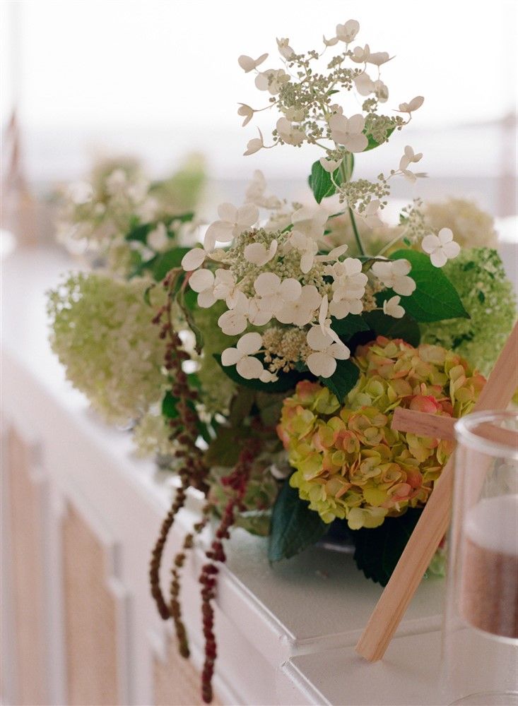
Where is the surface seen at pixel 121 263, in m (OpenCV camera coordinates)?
(-0.18, -0.12, 1.08)

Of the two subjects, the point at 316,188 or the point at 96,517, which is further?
the point at 96,517

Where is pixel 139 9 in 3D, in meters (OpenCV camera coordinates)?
(-0.33, -0.94, 2.21)

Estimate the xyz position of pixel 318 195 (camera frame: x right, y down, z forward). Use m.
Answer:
(0.04, -0.11, 0.59)

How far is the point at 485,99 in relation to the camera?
1117 mm

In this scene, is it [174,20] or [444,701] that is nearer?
[444,701]

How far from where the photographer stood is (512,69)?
977 mm

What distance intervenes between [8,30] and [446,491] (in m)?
2.63

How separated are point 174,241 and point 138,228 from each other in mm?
51

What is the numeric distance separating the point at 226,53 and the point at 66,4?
32.1 inches

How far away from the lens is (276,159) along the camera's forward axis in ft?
9.56

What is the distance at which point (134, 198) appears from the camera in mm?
1097

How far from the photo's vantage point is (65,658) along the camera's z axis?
1.49 m

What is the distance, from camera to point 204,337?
2.46 feet

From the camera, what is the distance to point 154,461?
103cm

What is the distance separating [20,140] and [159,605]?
7.33ft

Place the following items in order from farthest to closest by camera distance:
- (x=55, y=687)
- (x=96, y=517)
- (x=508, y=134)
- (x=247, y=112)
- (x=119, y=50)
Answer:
(x=119, y=50) > (x=55, y=687) > (x=96, y=517) > (x=508, y=134) > (x=247, y=112)

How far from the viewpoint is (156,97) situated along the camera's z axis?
2.50m

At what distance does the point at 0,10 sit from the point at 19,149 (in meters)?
0.42

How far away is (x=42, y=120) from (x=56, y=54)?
0.30 metres

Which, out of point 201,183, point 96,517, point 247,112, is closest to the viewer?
point 247,112

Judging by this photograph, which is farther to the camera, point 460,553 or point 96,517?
point 96,517

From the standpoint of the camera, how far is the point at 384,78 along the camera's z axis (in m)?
1.18
